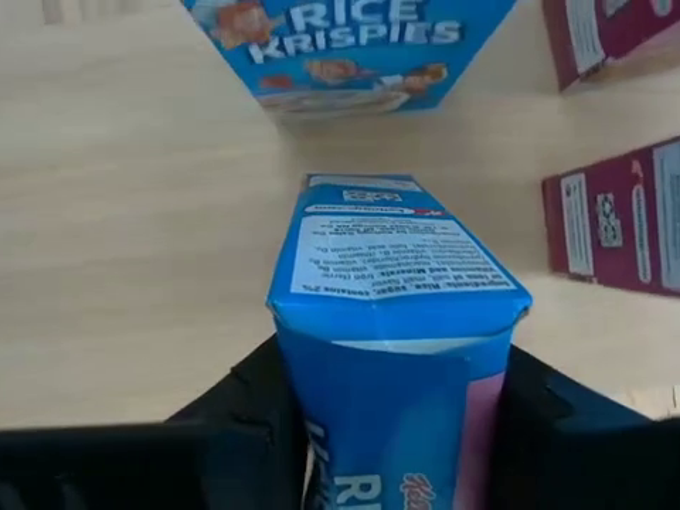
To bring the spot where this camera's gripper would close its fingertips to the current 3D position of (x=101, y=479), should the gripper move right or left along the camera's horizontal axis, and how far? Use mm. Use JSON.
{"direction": "left", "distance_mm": 30}

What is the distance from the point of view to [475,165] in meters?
0.201

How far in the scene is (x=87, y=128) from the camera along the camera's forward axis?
0.205m

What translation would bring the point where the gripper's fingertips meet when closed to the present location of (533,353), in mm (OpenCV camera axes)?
(76, 25, 95)

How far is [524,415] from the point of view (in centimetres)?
6.7

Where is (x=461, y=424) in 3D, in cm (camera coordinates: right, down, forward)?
(1.8, 2.5, 6.9)

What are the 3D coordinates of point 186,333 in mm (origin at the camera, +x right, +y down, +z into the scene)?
(-70, 36, 208)

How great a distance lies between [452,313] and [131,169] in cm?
18.3

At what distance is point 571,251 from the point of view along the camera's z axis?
17.8 cm

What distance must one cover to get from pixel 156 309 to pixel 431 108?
15.2cm

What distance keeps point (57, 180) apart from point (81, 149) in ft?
0.059

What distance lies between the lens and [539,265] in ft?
0.664

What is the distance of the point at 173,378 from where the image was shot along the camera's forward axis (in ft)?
0.688

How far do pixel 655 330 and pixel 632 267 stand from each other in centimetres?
8.8

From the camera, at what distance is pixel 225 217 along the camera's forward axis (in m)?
0.205

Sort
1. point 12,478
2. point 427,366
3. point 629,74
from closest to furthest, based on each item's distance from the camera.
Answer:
point 12,478, point 427,366, point 629,74

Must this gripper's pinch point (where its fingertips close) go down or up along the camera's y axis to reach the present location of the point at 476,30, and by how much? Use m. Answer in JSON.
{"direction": "up", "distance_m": 0.078}

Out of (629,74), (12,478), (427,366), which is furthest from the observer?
(629,74)

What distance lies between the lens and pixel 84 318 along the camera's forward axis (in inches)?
8.24

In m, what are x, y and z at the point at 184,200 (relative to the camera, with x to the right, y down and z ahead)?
(-0.069, -0.024, 0.206)

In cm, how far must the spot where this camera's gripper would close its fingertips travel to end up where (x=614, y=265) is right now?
8.8

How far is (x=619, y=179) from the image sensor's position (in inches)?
5.46

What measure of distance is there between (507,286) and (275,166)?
14.9 centimetres

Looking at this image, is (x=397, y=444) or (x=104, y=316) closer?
(x=397, y=444)

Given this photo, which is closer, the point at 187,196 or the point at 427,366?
the point at 427,366

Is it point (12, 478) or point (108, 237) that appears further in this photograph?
point (108, 237)
